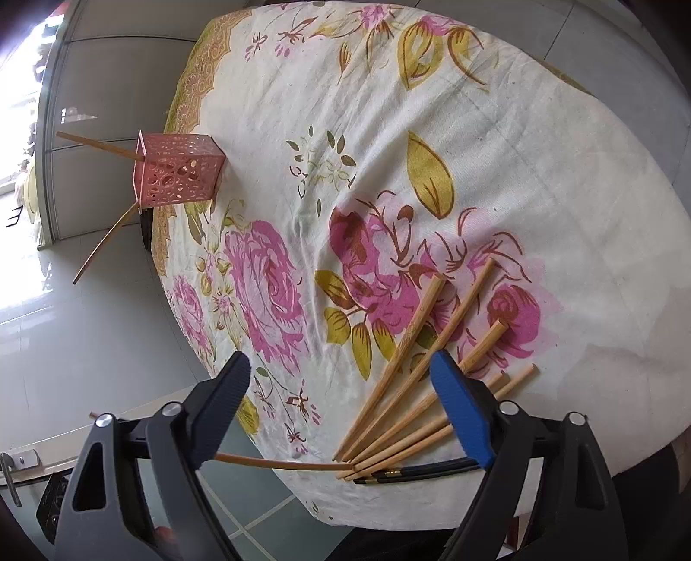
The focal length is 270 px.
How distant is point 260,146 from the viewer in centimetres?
22.4

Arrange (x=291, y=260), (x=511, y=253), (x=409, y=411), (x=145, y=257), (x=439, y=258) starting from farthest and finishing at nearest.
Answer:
(x=145, y=257)
(x=291, y=260)
(x=409, y=411)
(x=439, y=258)
(x=511, y=253)

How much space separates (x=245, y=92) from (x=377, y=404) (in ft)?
1.100

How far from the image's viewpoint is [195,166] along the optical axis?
0.252 meters

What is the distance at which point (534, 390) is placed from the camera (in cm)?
11.3

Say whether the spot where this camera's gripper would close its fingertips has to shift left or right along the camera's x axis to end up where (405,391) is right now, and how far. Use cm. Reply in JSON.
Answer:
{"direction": "right", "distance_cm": 4.4}

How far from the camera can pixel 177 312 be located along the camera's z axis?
514mm

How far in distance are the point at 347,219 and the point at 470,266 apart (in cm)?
8.4

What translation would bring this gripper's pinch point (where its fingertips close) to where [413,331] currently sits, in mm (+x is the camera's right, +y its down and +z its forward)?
(44, -8, 31)

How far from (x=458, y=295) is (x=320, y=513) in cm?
41.8

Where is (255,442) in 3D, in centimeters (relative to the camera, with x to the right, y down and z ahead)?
(-15.1, 27.8, 39.3)

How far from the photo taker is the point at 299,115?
0.601 feet

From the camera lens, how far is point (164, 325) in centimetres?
71.1

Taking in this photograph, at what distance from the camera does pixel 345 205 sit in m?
0.165

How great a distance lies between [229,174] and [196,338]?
0.347 metres

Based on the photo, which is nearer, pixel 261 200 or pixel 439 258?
pixel 439 258

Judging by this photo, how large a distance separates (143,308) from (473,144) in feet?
3.114

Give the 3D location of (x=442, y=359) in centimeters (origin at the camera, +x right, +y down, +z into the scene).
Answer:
(4.2, 3.0, 10.1)

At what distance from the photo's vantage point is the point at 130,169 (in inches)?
28.73

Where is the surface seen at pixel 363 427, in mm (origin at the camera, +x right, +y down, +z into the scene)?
(20, 126, 211)

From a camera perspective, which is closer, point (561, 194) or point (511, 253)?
point (561, 194)

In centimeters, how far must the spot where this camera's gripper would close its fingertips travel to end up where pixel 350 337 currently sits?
7.1

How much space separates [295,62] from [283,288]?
21.2 centimetres

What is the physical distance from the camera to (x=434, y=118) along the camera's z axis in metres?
0.118

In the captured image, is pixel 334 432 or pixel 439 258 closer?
pixel 439 258

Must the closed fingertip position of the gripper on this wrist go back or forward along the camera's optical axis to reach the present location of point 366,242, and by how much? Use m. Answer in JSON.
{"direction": "forward", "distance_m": 0.042}

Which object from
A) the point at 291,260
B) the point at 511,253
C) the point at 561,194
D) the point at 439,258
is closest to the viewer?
the point at 561,194
